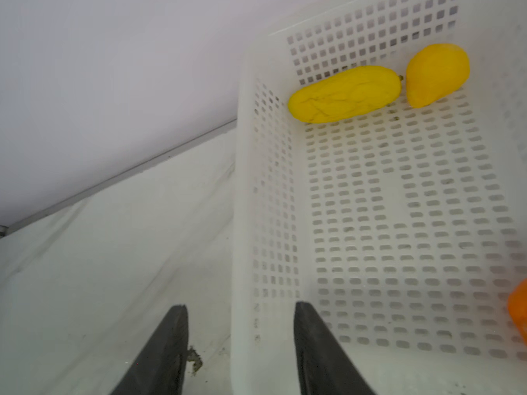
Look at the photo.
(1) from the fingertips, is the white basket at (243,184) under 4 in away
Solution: No
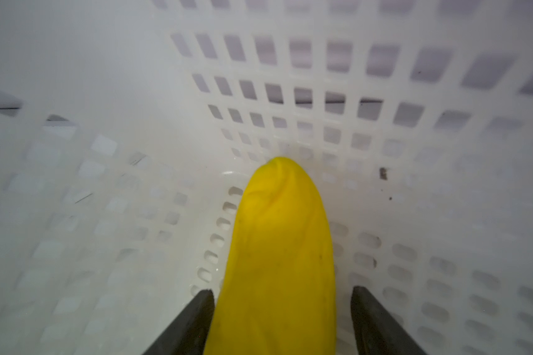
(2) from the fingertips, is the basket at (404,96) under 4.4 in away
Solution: Yes
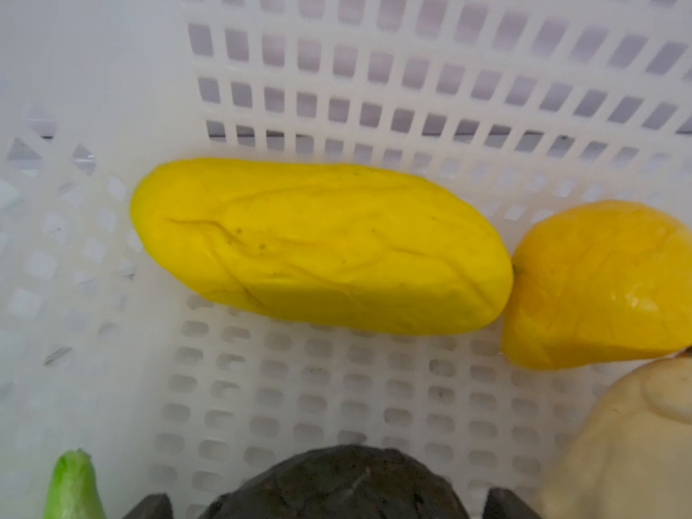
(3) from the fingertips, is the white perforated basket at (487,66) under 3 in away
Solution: No
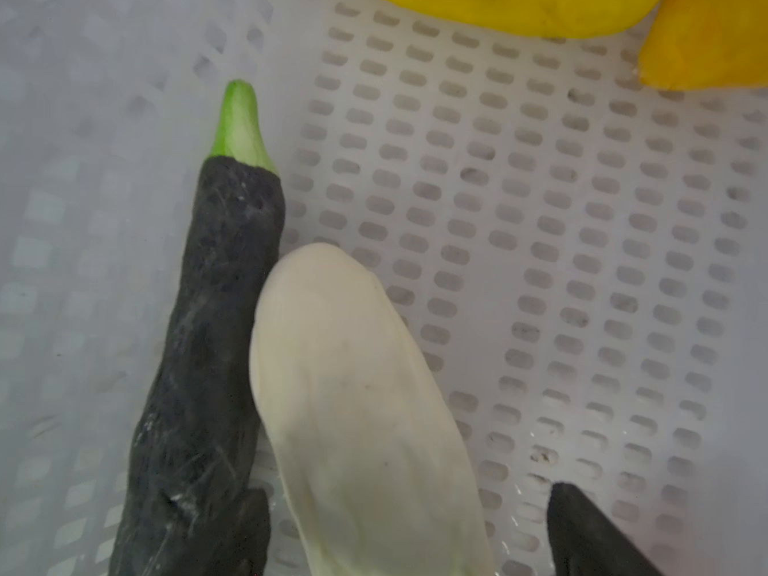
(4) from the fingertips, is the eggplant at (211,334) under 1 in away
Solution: No
